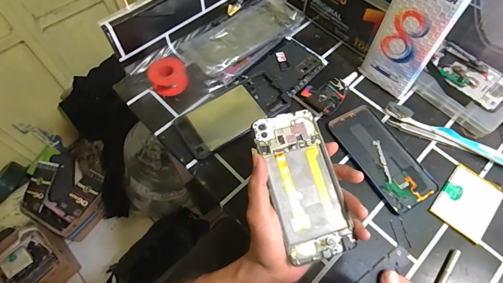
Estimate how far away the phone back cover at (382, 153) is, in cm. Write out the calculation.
Opposite edges: (348, 111), (419, 204)
Physical size across the line of sight ≈ 15.8 cm
Size in pixels = √((419 − 348)² + (204 − 111)²) = 117 px
Focal length ≈ 310 px
Depth = focal length × physical size ÷ size in pixels = 310 × 15.8 ÷ 117 = 41.9 cm
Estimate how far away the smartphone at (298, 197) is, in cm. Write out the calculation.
Opposite edges: (283, 113), (325, 259)
Physical size across the line of sight ≈ 15.6 cm
Size in pixels = √((325 − 283)² + (259 − 113)²) = 152 px
Depth = focal length × physical size ÷ size in pixels = 310 × 15.6 ÷ 152 = 31.8 cm
